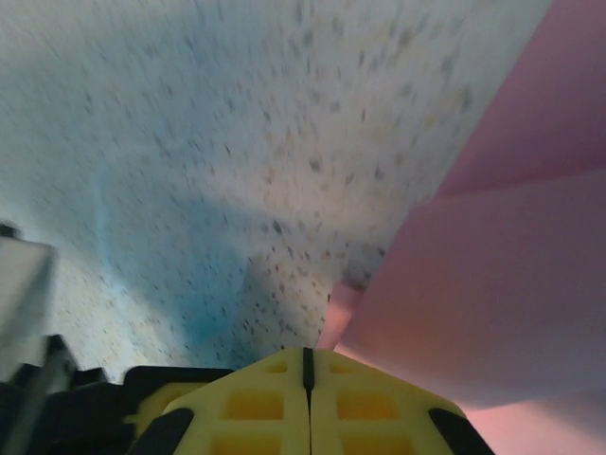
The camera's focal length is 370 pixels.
dist the spot at <442, 78> to the spot at <542, 201> in m? Reply in plain English.
=> roughly 0.035 m
Report the depth value at the spot at <343, 352>. Report lengths in m. Reply in plain English.
=> Estimated at 0.119 m.
For this image, determine the depth of the spot at <115, 238>. Report lengths in m. Reply in plain English.
=> 0.203 m.
Under 0.1 m from the camera, the spot at <542, 201>? (yes/no)
=> Yes
Compute the depth of the spot at <523, 424> in camera coordinates. Report lengths in m. Reply in plain English.
=> 0.090 m from the camera.
How far away does the spot at <442, 78> sit from the point where this was shot in m? Reply in plain English.
=> Depth: 0.084 m.
what is distance between the spot at <286, 120> and the spot at <115, 238>
Report lengths in m. Reply in plain English.
=> The distance is about 0.137 m.
How far back from the lens is the spot at <286, 120> in m? Reply in plain English.
=> I'd estimate 0.114 m.
